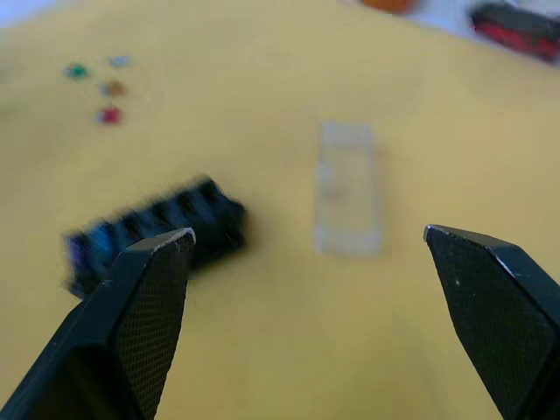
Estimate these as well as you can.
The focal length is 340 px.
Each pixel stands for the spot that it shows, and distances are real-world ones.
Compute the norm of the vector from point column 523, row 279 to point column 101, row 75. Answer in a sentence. Point column 523, row 279 and point column 101, row 75 are 36.5 centimeters apart.
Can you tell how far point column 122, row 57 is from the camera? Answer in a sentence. The distance from the camera to point column 122, row 57 is 34.0 centimeters.
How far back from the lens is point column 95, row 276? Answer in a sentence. From the lens, point column 95, row 276 is about 17.2 centimeters away.
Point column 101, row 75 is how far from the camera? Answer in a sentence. The distance between the lens and point column 101, row 75 is 32.3 centimeters.
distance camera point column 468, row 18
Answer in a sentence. In this image, the depth of point column 468, row 18 is roughly 35.4 centimeters.
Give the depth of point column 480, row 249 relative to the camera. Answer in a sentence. Along the camera's viewing axis, point column 480, row 249 is 7.6 centimeters out.
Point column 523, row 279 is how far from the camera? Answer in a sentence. In camera coordinates, point column 523, row 279 has a depth of 6.5 centimeters.
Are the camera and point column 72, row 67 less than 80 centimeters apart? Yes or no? Yes.
